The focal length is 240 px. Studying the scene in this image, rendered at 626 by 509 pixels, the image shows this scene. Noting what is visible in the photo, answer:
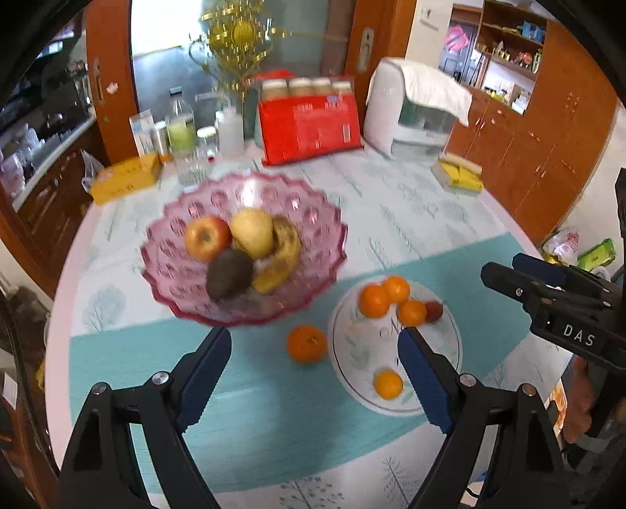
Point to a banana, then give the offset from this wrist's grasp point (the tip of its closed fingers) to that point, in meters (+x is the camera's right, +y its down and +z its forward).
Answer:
(280, 260), offset (-0.040, -0.040, 0.177)

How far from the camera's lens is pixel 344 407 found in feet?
0.790

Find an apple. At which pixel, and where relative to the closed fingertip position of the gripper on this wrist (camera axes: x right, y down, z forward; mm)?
(207,238), offset (-137, -71, 166)

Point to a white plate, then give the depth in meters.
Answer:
[364, 364], 0.275 meters

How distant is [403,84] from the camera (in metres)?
0.423

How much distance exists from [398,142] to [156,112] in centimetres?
68.2

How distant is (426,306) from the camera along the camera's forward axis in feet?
1.018

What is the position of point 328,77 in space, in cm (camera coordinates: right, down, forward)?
(4.4, -47.8, 47.6)

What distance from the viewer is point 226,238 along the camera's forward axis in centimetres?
30.6

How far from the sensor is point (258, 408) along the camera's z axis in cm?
23.0

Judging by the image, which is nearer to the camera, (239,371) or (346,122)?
(239,371)

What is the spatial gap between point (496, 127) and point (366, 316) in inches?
84.76

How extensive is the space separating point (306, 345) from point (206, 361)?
174mm

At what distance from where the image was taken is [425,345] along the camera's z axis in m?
0.093

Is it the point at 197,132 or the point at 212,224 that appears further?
the point at 197,132

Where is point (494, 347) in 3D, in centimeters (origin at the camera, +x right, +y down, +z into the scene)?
(30.2, 13.5, 29.6)

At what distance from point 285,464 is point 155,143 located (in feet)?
2.287

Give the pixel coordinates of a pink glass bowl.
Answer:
[313, 219]

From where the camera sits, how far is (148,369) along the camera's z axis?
234 millimetres

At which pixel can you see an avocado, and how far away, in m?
(229, 274), 0.267 m

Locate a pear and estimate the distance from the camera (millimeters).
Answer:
(252, 232), 298 millimeters

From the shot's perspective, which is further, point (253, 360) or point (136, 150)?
point (136, 150)

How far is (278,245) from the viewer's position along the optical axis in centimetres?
32.9
